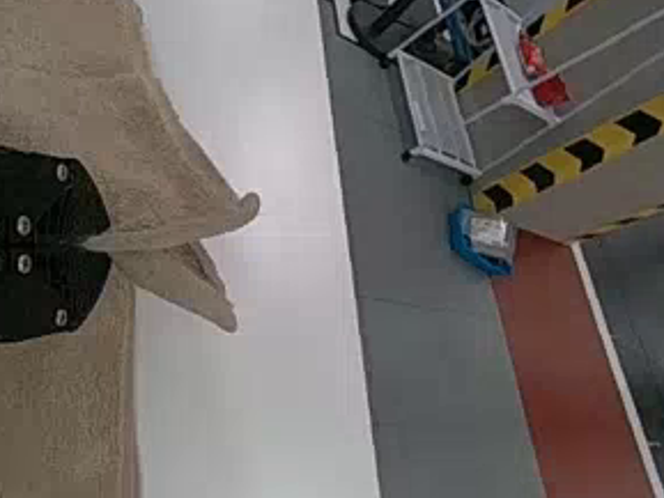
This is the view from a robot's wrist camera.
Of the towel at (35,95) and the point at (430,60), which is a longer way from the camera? the point at (430,60)
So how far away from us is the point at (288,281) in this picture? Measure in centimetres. 40.8 cm
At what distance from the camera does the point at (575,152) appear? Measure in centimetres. 202.1 cm
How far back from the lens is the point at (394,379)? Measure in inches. 62.1 in
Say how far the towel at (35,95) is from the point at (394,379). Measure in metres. 1.430 m
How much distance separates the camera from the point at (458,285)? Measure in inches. 79.0 in
